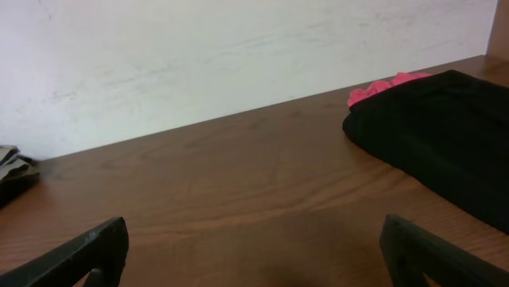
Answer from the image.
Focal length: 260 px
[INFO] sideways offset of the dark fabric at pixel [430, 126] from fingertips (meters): right: 0.255
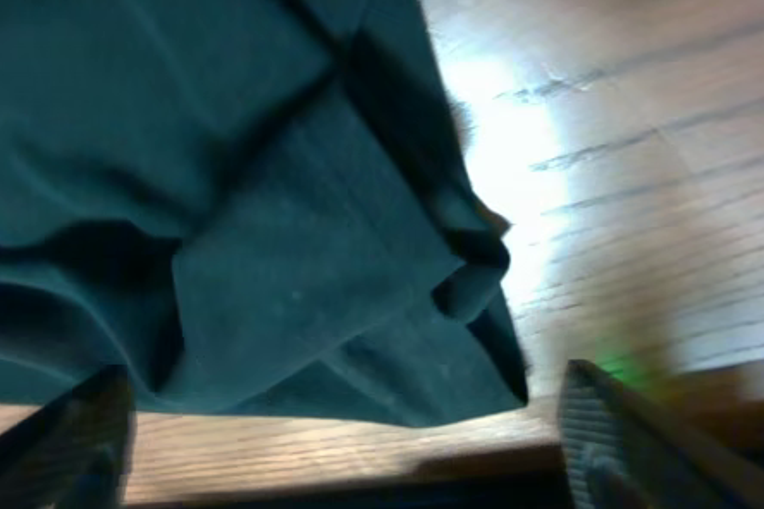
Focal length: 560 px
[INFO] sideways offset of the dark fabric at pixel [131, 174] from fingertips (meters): left: 0.074
